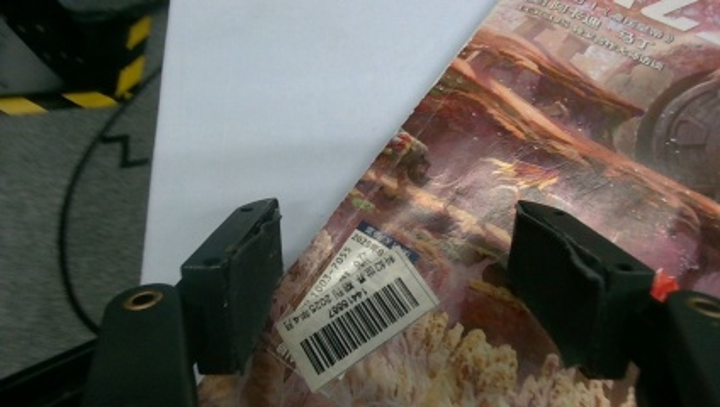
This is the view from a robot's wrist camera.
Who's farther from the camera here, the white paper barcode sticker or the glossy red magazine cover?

The glossy red magazine cover.

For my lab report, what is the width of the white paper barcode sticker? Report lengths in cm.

2.0 centimeters.

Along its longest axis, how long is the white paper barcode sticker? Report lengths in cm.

4.1 centimeters.

